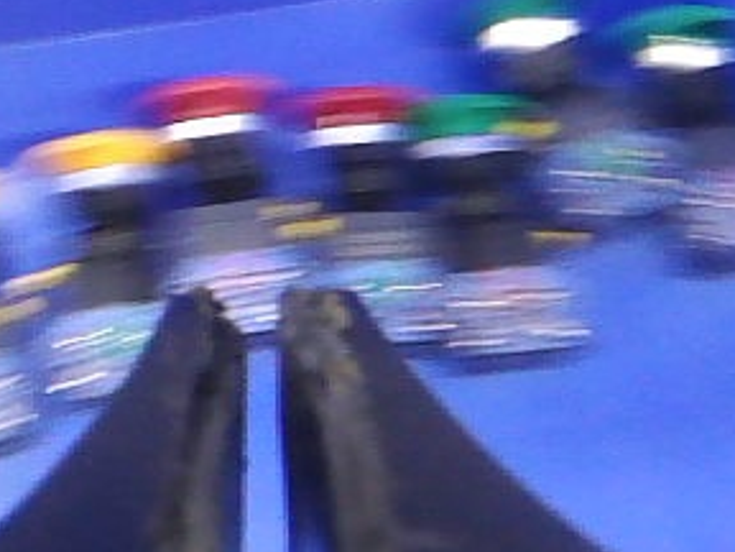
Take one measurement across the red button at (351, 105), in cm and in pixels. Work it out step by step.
Physical size ≈ 3.5 cm
Edges: (302, 109), (419, 101)
Apparent size = √((419 - 302)² + (109 - 101)²) = 117 px
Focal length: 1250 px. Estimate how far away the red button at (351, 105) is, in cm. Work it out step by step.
Distance = focal length × physical size / apparent size = 1250 × 3.5 / 117 = 37.4 cm
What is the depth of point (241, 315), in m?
0.341
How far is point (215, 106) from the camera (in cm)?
36.5
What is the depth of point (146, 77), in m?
0.401
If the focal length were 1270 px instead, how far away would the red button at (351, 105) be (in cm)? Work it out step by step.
Distance = focal length × physical size / apparent size = 1270 × 3.5 / 117 = 38.0 cm
